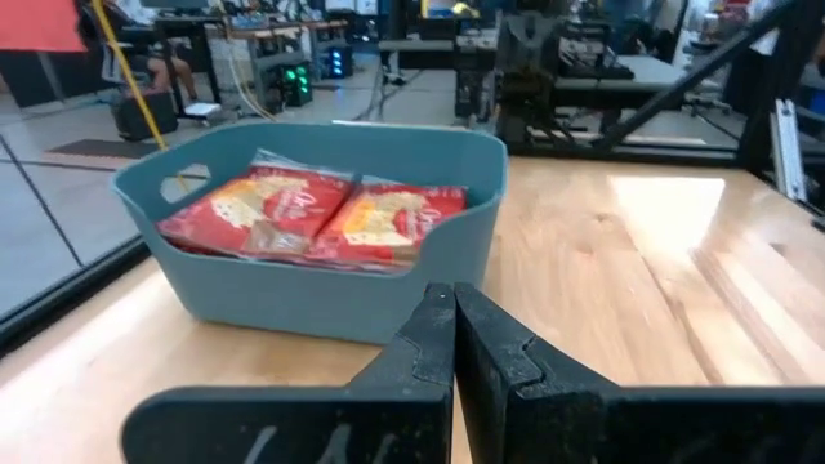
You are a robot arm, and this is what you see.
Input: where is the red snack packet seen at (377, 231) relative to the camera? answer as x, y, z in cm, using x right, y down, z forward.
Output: -2.8, -0.3, 30.0
